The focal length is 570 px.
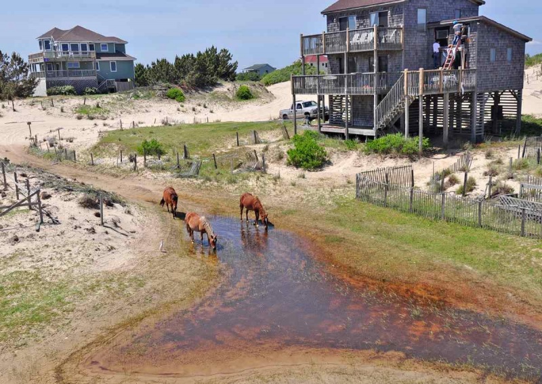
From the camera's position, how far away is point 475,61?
3484cm

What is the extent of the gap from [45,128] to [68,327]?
40542 millimetres

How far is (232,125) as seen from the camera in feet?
159

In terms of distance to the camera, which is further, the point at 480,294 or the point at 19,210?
the point at 19,210

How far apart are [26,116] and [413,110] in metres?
37.2

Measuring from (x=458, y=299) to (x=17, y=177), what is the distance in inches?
858

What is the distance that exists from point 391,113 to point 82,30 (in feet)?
175

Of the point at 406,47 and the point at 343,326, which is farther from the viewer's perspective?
the point at 406,47

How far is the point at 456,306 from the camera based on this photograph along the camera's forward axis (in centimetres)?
1634

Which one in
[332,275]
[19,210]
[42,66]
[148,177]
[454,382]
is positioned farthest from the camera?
[42,66]

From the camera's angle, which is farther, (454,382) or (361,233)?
(361,233)

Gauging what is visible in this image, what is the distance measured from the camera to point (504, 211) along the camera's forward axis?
20969mm

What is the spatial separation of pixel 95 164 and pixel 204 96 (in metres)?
31.8

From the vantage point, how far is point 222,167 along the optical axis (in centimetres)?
3512

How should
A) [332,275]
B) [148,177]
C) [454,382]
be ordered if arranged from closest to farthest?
1. [454,382]
2. [332,275]
3. [148,177]

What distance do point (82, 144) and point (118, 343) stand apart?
32.4m

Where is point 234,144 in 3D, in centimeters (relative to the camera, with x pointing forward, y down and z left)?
(4162, -345, 264)

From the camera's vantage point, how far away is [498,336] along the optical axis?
14477 millimetres

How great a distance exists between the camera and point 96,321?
15703 millimetres

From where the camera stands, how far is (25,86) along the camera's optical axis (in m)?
63.4

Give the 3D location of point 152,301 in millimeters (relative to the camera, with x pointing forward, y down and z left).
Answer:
(17125, 3264, 3558)

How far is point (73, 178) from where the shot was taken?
34719mm

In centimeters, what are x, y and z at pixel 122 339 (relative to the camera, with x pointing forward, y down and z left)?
(1483, 383, 385)
